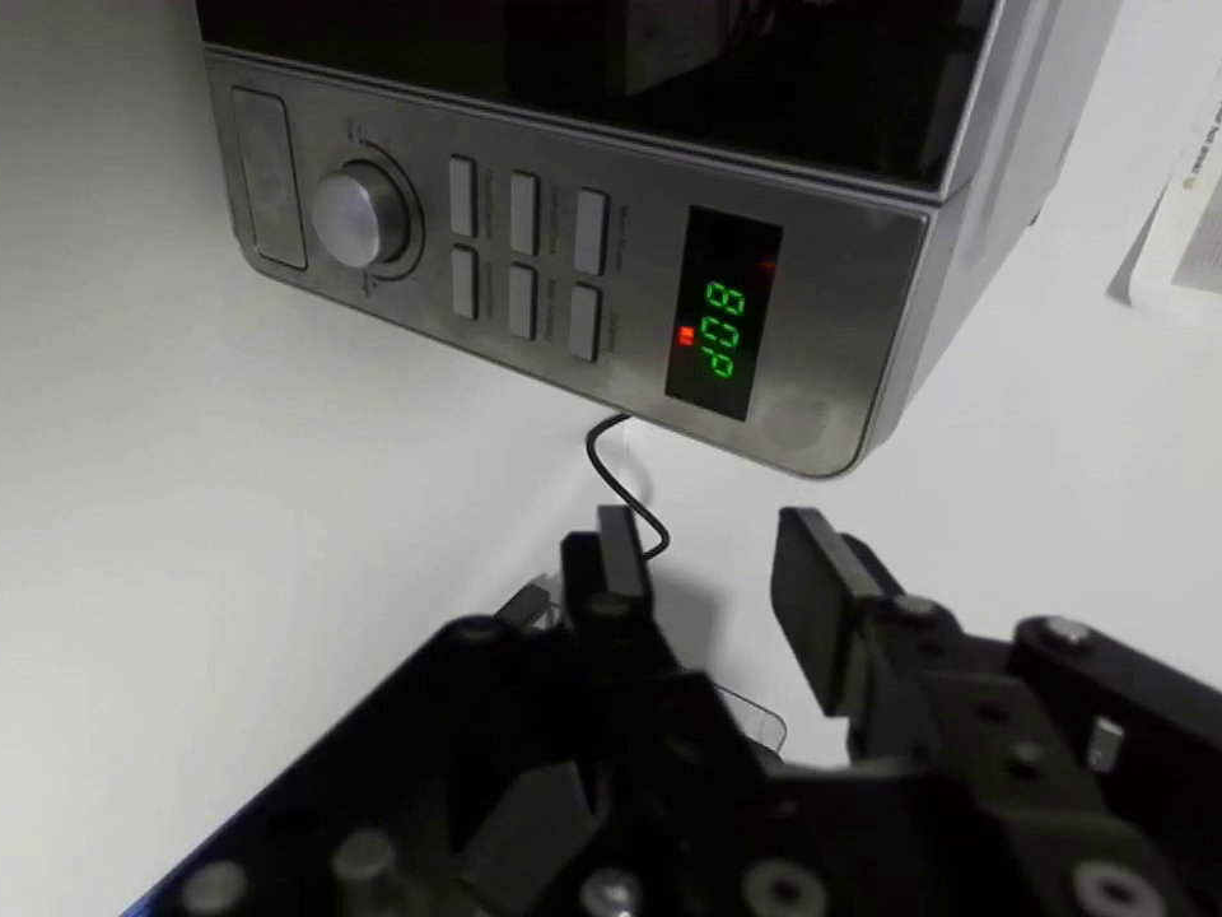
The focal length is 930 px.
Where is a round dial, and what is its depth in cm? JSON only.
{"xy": [360, 213], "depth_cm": 27.5}
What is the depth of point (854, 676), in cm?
13.9
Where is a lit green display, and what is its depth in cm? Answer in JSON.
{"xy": [723, 313], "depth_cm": 23.1}
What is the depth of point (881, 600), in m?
0.136
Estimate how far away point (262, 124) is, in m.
0.297
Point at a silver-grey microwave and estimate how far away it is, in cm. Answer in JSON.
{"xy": [831, 319], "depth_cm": 21.3}
